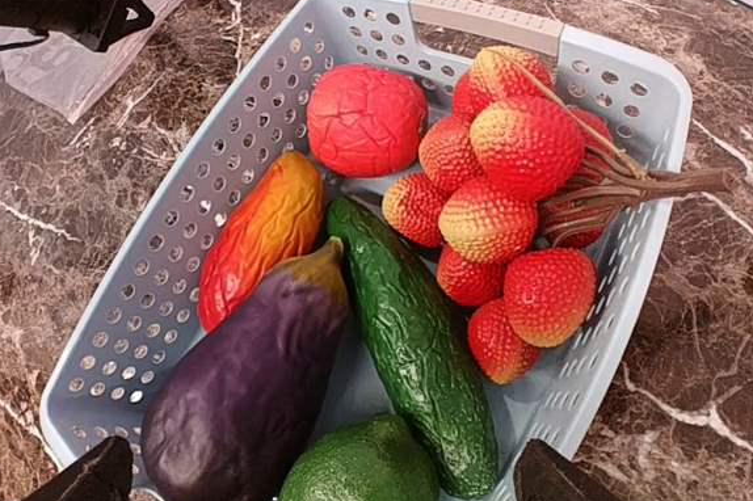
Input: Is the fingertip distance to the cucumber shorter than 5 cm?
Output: no
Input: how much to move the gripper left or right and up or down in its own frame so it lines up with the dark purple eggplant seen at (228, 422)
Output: 3.9 cm to the left / 5.3 cm down
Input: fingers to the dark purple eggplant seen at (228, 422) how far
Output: 9.0 cm
